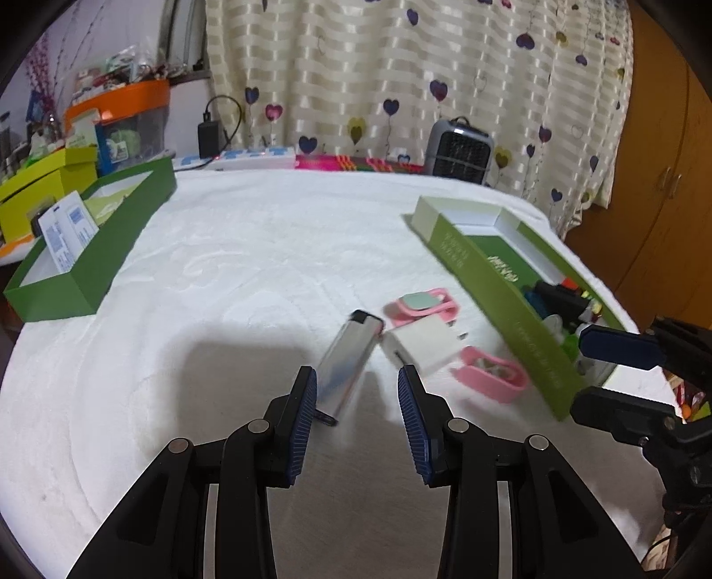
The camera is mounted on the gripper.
3D dist the pink clip at (505, 389) to the silver lighter at (342, 364) ... 10.1 centimetres.
closer: the white charger at (426, 342) or the small heater at (458, 151) ... The white charger.
estimated width of the silver lighter at (342, 364) ... 2.3 centimetres.
